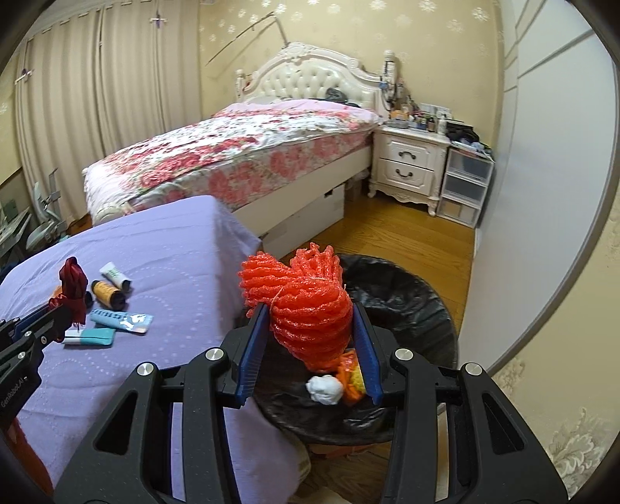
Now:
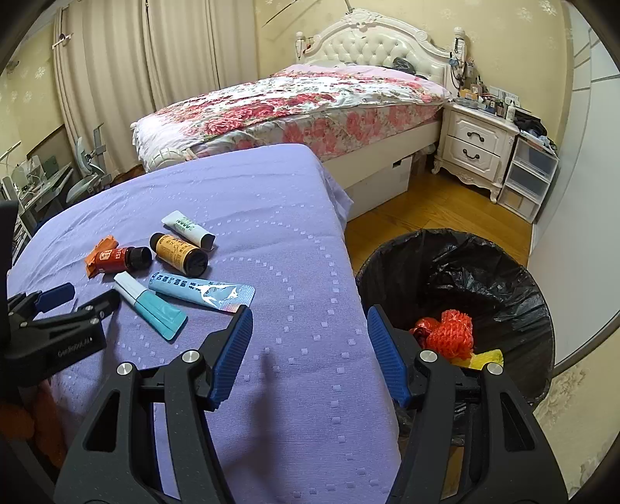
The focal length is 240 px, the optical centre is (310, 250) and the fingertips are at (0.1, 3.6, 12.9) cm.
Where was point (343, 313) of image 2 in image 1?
[202, 329]
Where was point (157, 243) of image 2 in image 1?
[94, 287]
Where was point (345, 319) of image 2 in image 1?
[202, 333]
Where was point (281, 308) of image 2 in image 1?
[164, 328]
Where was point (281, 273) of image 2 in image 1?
[168, 305]
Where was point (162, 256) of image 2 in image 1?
[98, 297]
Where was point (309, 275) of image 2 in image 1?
[184, 304]
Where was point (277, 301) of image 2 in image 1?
[163, 323]
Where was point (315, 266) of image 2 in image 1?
[189, 298]
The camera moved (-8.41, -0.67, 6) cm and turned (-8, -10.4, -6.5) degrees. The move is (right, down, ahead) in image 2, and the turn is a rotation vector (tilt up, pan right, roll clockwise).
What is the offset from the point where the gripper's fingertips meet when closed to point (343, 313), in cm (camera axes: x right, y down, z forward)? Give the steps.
In image 1: (202, 329)
Lens distortion: too large to triangulate
Depth by eye ≈ 14.3 cm
Right of the camera ≈ 2.0 cm
Down from the camera ≈ 3.9 cm
Offset = (right, down, depth) - fingertips = (2.0, 3.9, 14.3) - (0.1, 3.6, 12.9) = (1.9, 0.3, 1.4) cm
If I closed now, would that point be between the fingertips? maybe
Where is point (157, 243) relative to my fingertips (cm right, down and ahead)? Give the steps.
In image 1: (94, 287)
Lens distortion: too large to triangulate
Depth by eye ≈ 18.0 cm
Right of the camera ≈ -13.6 cm
Down from the camera ≈ -0.6 cm
Offset = (right, down, depth) - fingertips = (-13.6, -0.6, 18.0) - (0.1, 3.6, 12.9) = (-13.7, -4.2, 5.1) cm
If I closed now, would that point be between the fingertips? no
